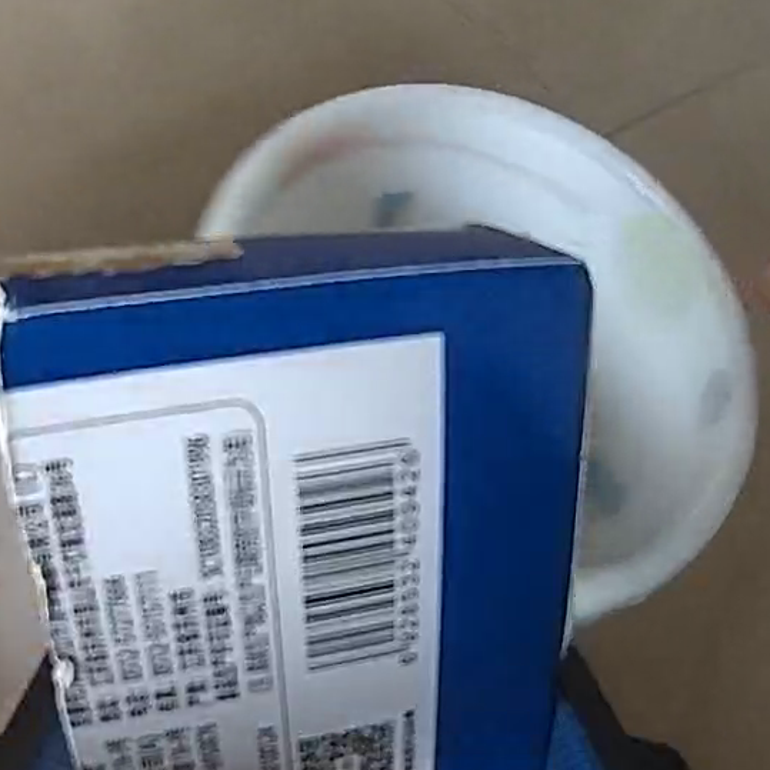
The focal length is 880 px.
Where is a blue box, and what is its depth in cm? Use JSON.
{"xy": [295, 465], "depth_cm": 8.4}
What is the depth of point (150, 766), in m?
0.094
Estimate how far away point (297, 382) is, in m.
0.081
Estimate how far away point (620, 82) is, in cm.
81.3
